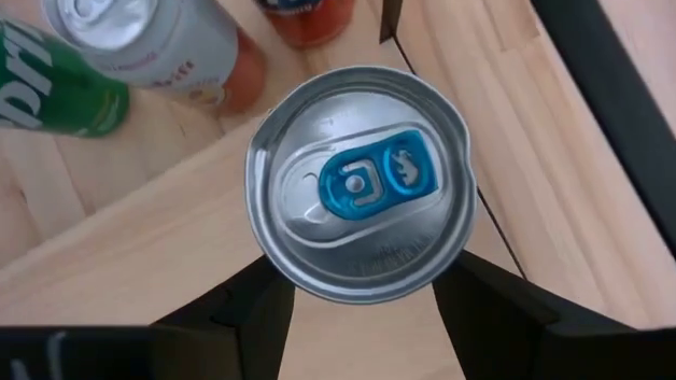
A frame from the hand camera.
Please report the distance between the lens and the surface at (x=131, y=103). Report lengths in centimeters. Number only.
27.5
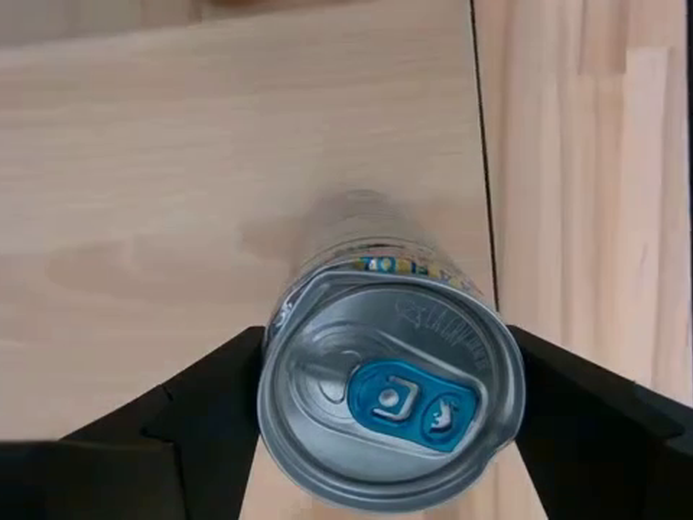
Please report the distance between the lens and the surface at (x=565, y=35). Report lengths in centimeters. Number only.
25.7
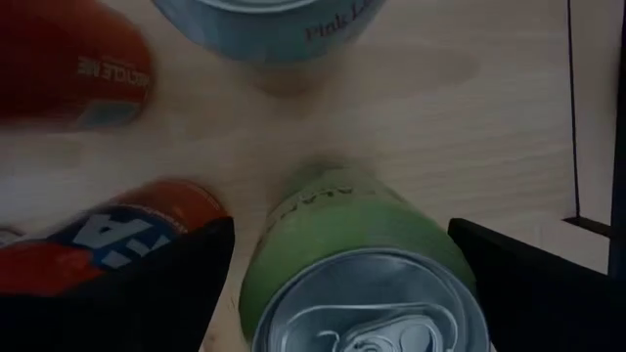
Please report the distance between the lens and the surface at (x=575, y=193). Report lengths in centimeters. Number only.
19.5
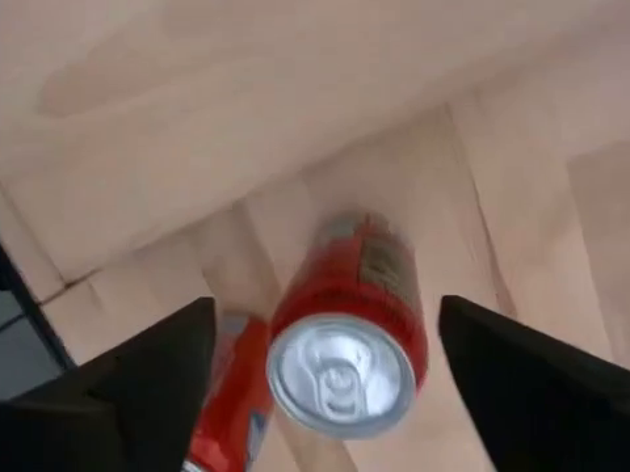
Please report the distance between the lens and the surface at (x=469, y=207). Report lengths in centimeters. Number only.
24.8
